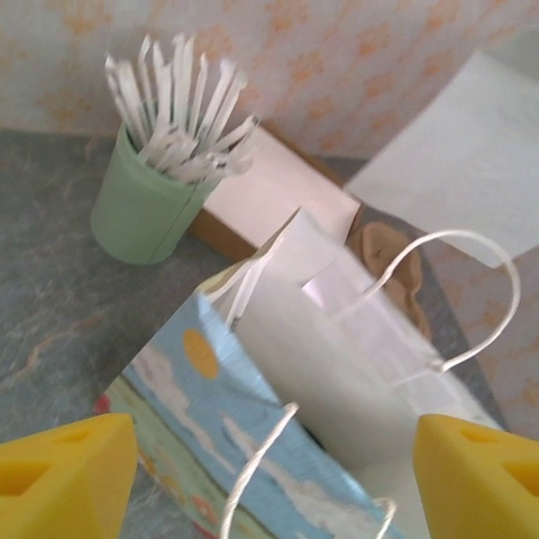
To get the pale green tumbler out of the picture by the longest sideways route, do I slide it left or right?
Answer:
Right.
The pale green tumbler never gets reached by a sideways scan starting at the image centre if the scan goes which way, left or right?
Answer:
Right.
